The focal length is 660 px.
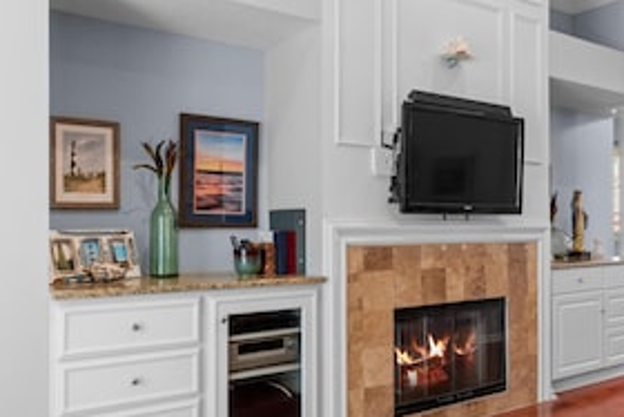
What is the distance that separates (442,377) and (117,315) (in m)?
2.04

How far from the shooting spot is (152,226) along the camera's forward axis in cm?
338

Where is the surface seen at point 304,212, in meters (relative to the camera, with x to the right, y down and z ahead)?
(-0.03, 0.03, 3.61)

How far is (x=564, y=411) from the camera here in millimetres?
4175

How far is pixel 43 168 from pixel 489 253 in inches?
105

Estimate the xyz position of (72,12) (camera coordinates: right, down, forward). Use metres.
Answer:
(-1.20, -0.98, 3.41)

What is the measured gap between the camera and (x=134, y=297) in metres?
2.87

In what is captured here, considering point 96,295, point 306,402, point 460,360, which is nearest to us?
point 96,295

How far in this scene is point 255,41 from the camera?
12.5 ft

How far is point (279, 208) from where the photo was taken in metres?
3.84

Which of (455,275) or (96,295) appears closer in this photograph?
(96,295)

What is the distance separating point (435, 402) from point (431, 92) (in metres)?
1.85

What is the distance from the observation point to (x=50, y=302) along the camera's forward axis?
2761mm

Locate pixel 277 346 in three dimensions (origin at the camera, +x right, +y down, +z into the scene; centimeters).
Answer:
(-17, 70, 333)

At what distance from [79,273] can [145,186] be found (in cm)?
65

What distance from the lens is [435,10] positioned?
13.0 feet

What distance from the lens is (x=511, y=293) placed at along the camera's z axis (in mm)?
4264

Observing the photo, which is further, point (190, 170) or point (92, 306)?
point (190, 170)

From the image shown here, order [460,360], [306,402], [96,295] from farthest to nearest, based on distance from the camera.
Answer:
[460,360]
[306,402]
[96,295]

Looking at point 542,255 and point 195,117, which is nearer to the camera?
point 195,117

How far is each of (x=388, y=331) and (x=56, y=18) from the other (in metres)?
2.38

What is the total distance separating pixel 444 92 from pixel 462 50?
0.87 feet

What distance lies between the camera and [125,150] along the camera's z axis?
3.55m
